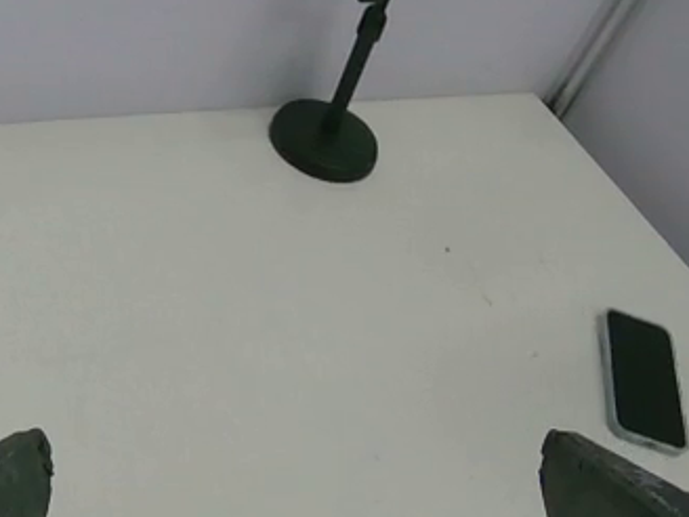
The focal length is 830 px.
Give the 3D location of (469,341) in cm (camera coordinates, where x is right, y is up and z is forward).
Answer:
(10.9, -7.4, 72.7)

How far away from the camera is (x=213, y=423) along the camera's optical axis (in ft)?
1.901

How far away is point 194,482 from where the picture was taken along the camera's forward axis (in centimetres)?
54.2

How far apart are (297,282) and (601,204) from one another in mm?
417

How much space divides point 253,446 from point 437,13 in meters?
0.524

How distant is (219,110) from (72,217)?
220 millimetres

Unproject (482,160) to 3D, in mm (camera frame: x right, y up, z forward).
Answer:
(149, 104, 927)

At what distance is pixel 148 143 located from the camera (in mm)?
762

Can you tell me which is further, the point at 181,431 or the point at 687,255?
the point at 687,255

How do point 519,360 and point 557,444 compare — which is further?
point 519,360

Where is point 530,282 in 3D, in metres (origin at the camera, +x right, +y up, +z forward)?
(0.179, -0.025, 0.812)

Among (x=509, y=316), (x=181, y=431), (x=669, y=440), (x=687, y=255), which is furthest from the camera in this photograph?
(x=687, y=255)

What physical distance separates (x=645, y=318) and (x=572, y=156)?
0.244 metres

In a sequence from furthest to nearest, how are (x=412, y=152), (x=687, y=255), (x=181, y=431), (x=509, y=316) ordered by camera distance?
(x=687, y=255)
(x=412, y=152)
(x=509, y=316)
(x=181, y=431)

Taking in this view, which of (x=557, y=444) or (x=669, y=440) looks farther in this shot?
(x=669, y=440)

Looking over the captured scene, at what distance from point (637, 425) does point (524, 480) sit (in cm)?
13.7

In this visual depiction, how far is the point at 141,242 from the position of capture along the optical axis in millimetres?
677

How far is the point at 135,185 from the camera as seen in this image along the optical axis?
719 mm

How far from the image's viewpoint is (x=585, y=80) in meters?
1.083

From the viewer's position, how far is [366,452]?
607 mm

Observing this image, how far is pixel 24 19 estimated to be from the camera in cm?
66.2

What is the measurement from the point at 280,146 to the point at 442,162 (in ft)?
0.611

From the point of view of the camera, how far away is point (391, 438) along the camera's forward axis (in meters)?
0.625
